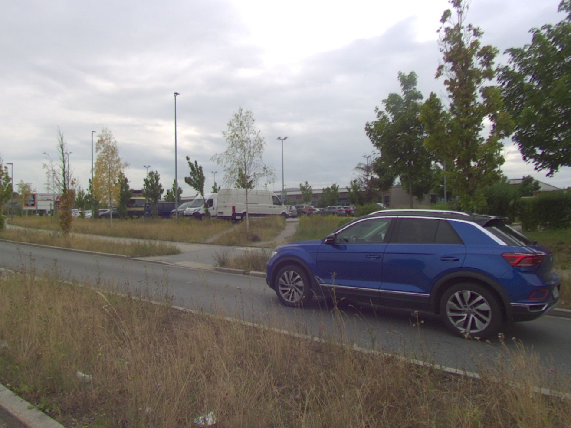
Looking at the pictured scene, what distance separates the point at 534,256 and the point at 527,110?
1151cm

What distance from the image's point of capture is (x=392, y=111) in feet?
55.5

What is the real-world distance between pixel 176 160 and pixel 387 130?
22.7 m

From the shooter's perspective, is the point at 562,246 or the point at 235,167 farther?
the point at 235,167

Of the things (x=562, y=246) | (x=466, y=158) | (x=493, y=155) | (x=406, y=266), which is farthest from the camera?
(x=466, y=158)

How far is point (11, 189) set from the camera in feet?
89.3

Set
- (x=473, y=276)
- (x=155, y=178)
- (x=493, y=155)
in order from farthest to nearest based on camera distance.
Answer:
(x=155, y=178) > (x=493, y=155) > (x=473, y=276)

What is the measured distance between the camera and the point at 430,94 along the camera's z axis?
909cm

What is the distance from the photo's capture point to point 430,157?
678 inches

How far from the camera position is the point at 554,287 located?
5286mm

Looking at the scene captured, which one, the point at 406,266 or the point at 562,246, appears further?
the point at 406,266

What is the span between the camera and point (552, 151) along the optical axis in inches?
527

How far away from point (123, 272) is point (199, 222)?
23.0m

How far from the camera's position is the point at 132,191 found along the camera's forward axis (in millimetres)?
42548

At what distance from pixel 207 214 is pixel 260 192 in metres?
4.48

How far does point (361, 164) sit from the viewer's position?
27.4 meters

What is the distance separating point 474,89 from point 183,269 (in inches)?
324

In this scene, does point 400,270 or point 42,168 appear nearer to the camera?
point 400,270

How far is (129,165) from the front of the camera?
30893mm

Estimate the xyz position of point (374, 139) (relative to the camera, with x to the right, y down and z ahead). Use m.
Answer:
(3.44, -2.84, 17.59)

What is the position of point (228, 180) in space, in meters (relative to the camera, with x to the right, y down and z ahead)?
(-3.10, -1.76, 23.05)

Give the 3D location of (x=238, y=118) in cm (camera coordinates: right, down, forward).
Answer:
(-252, -490, 2250)

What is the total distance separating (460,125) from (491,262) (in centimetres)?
458
